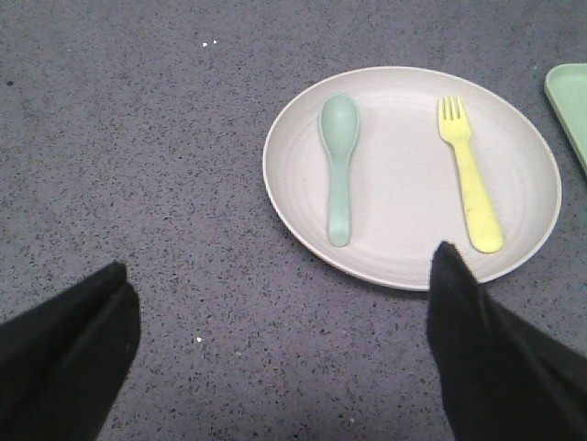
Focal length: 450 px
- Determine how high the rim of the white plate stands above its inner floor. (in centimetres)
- 2.8 cm
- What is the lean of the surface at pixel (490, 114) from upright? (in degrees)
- 48°
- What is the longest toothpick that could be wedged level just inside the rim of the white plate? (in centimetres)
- 21.7 cm
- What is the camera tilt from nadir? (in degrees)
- 35°
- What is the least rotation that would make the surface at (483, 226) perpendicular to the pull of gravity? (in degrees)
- 13°
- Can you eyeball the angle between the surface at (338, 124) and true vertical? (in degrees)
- 72°
